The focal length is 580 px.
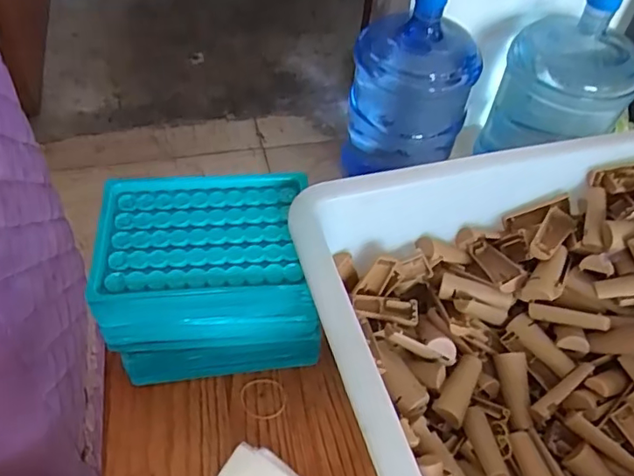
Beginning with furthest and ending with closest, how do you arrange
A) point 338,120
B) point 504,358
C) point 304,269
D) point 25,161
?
point 338,120 → point 25,161 → point 504,358 → point 304,269

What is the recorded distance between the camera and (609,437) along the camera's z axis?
349mm

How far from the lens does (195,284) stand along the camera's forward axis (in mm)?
332

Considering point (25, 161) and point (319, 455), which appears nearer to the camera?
point (319, 455)

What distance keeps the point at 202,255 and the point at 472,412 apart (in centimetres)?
19.8

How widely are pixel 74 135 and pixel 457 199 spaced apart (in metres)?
1.119

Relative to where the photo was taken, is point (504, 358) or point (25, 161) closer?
point (504, 358)

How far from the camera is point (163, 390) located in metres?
0.403

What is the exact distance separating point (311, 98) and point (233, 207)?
1.051 metres

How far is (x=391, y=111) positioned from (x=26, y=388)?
89.3cm

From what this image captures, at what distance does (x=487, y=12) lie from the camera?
44.61 inches

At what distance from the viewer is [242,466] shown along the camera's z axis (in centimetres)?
35.8

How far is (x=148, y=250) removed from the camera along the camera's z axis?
0.347 meters

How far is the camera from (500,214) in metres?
0.414

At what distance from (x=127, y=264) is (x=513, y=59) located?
38.41 inches

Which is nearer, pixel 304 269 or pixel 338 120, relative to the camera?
pixel 304 269

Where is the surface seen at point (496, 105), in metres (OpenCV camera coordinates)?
(0.366, -0.270, 1.175)

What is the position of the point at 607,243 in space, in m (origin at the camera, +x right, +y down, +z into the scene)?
(0.193, 0.004, 0.383)

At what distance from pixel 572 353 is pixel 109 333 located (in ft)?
0.984

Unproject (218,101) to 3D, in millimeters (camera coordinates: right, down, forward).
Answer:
(-244, -338, 1425)

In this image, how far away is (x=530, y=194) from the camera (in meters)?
0.411

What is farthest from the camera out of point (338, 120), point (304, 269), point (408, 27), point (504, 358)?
point (338, 120)

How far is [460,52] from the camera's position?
98.1 cm
